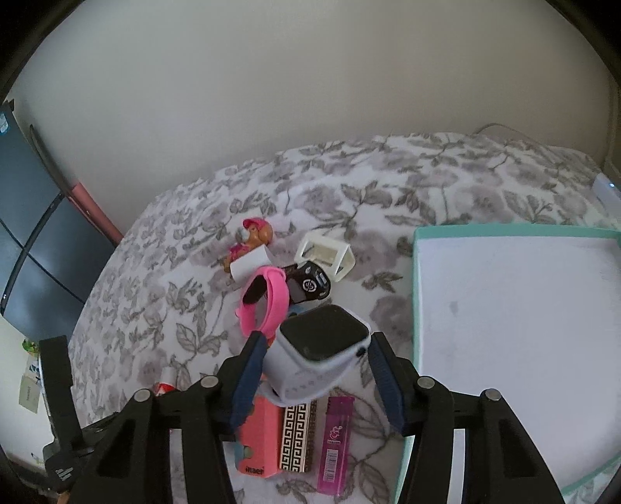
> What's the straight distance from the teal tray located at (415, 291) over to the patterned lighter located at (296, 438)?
14 cm.
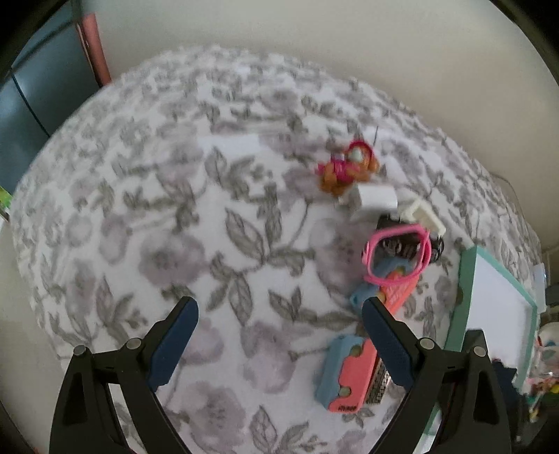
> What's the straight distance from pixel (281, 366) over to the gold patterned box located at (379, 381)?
9 cm.
